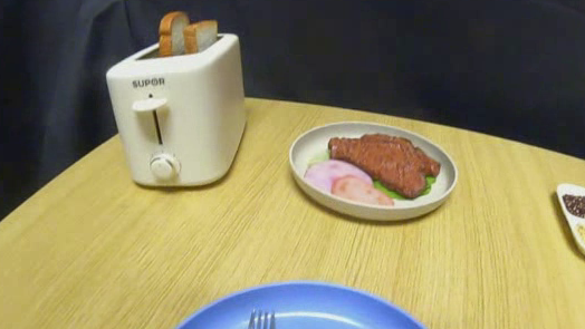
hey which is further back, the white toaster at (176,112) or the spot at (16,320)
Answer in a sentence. Between the white toaster at (176,112) and the spot at (16,320), the greater distance from the camera belongs to the white toaster at (176,112).
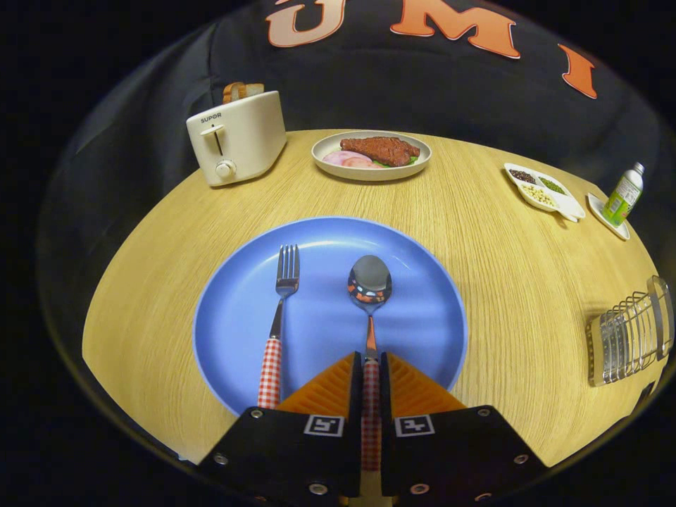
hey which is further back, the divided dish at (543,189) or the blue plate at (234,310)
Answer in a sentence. Between the divided dish at (543,189) and the blue plate at (234,310), the greater distance from the camera belongs to the divided dish.
